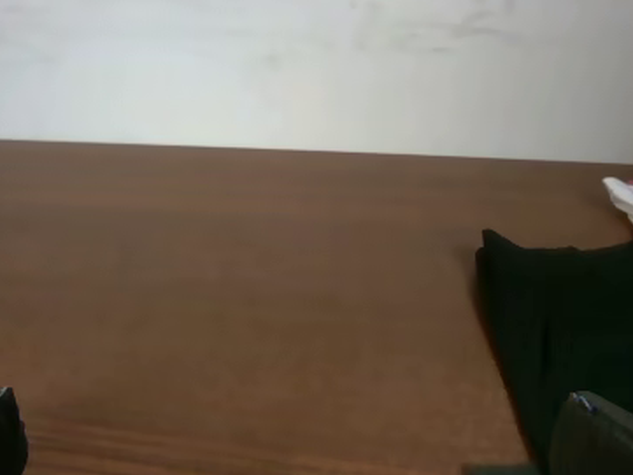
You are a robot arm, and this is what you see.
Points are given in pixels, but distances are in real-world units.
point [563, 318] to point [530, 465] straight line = 12 centimetres
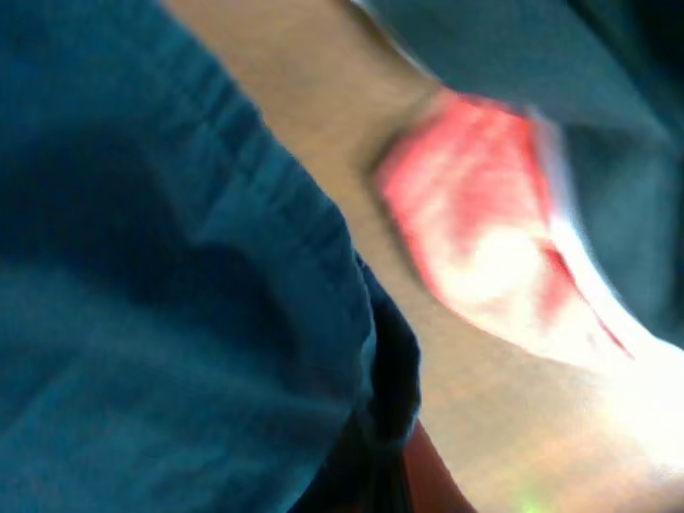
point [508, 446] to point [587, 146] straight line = 13 centimetres
